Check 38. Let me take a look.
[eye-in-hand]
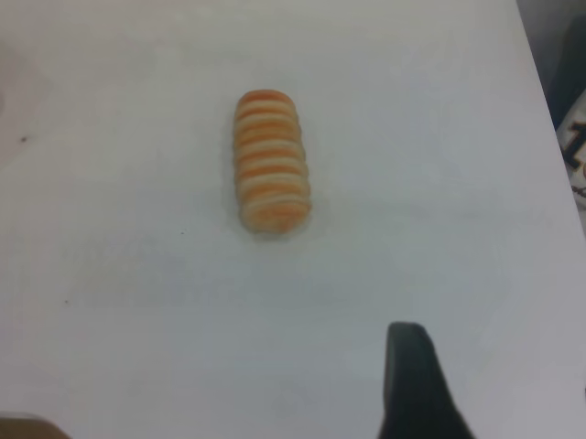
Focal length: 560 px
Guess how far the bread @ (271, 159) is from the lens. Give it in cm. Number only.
46.4
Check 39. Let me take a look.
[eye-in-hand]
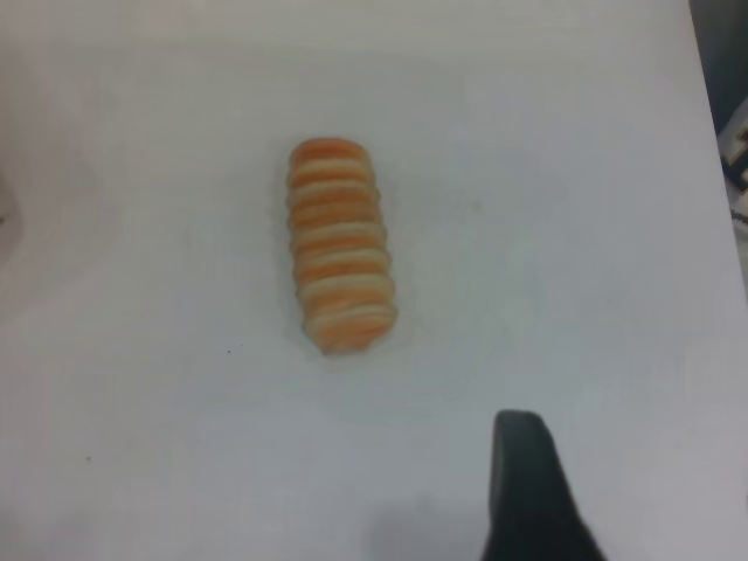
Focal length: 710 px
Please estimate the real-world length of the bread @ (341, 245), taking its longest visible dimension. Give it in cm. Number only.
14.2
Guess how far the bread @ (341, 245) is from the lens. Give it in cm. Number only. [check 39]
44.2
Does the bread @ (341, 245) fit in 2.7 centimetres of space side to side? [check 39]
No.
